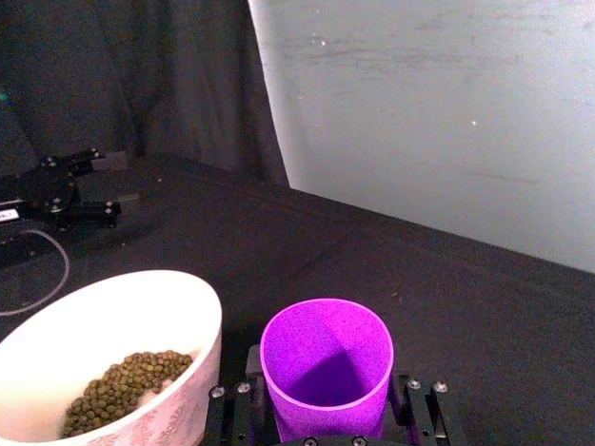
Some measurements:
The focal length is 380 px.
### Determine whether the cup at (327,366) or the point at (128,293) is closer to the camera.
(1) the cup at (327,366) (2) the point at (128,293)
1

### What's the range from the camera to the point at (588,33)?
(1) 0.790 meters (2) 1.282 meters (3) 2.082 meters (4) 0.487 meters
4

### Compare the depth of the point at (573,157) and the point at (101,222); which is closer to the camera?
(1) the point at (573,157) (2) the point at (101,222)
2

